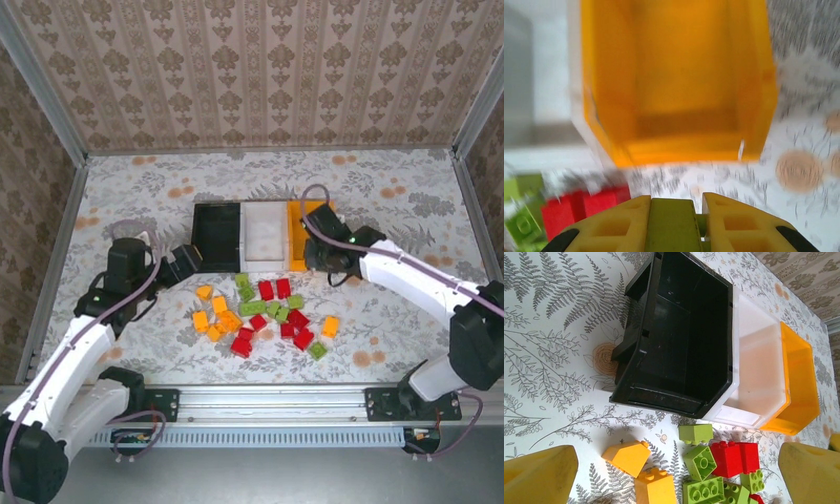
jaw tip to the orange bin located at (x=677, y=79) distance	0.137 meters
